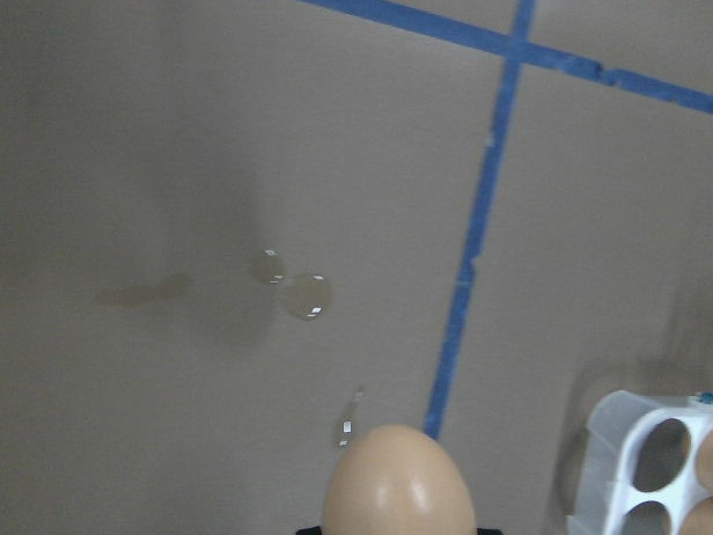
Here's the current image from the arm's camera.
Prompt: Please report the distance between the lens and the point at (389, 115). I need it in metres.
Response: 0.244 meters

Prompt: Checking: how far is the point at (478, 118) from my camera right now? I need it in metres.
Response: 0.255 meters

Prompt: How far away from the viewer does the point at (514, 437) sit? I need it in metres.
Response: 0.288 meters

Prompt: From the point at (389, 115), how far is the point at (478, 118)? I need it in metres.
Response: 0.044 meters

